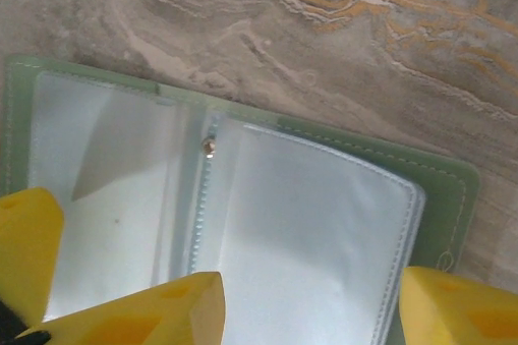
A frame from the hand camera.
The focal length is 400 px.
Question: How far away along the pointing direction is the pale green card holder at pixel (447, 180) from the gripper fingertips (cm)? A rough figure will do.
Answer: 2 centimetres

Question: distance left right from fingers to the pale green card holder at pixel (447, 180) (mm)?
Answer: right: 37 millimetres

